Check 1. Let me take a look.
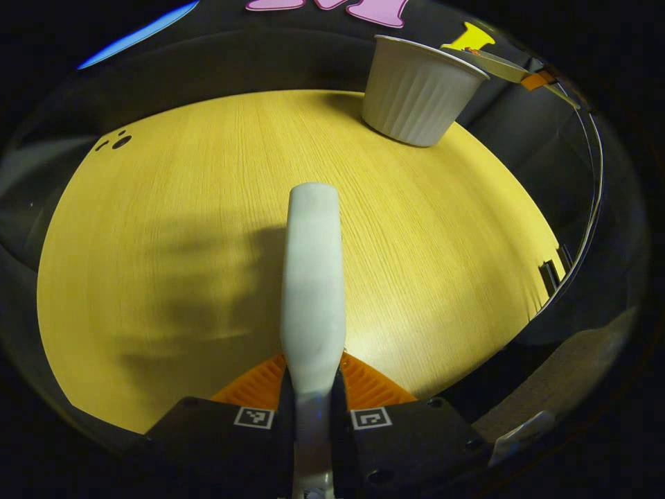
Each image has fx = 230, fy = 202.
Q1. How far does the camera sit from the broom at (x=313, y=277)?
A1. Approximately 11.4 cm

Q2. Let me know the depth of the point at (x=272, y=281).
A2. Approximately 19.9 cm

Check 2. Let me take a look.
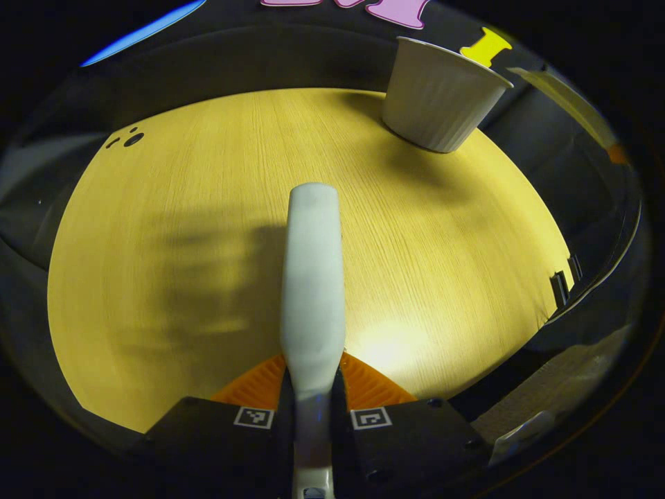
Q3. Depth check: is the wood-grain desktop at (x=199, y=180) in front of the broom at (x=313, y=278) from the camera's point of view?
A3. Nope

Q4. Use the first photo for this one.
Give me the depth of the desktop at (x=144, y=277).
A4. Approximately 16.8 cm

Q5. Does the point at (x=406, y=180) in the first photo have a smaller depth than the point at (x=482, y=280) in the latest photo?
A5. Nope

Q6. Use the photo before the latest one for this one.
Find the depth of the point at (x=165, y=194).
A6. Approximately 21.8 cm

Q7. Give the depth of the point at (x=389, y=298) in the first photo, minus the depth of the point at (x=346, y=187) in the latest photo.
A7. -5.5 cm

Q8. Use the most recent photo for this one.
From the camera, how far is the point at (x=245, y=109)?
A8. Approximately 33.0 cm

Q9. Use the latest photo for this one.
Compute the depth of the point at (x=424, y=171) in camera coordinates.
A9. Approximately 31.0 cm

